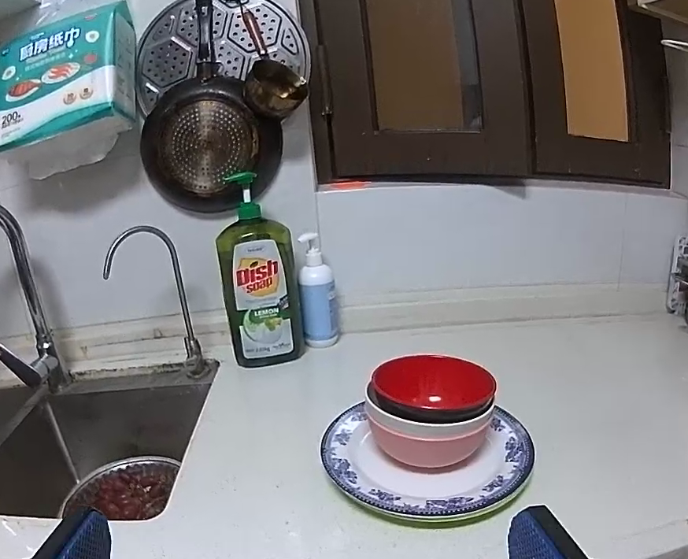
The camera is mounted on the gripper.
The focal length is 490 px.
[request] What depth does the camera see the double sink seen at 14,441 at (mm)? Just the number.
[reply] 595
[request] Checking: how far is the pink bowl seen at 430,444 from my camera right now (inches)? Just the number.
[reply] 15.8
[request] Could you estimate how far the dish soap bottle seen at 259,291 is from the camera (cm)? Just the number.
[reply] 68.9
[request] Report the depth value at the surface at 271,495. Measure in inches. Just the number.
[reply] 17.1
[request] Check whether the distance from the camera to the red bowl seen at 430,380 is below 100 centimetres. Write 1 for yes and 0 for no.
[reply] 1
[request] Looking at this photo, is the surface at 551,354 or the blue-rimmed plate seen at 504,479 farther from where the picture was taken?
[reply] surface at 551,354
